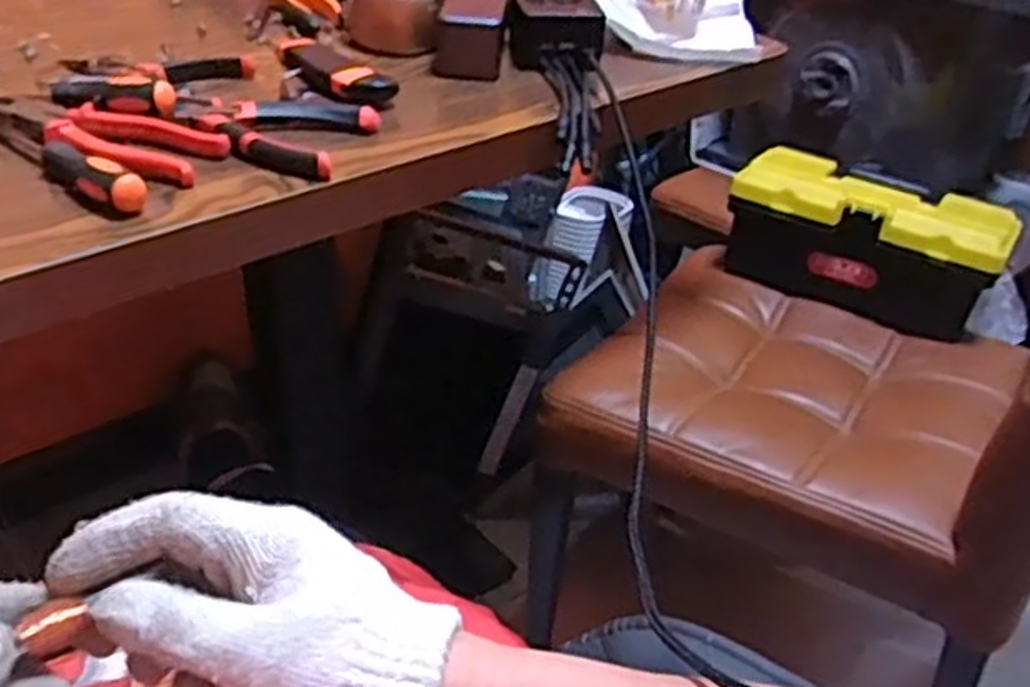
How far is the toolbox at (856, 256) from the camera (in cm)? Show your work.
Edge pixels: (729, 208), (1015, 287)
Physical span ~ 34.4 cm
Span in the image = sqrt((1015 - 729)**2 + (287 - 208)**2) = 297 px
Focal length ~ 980 px
Distance from the camera = focal length * physical span / span in the image = 980 * 34.4 / 297 = 113.5 cm
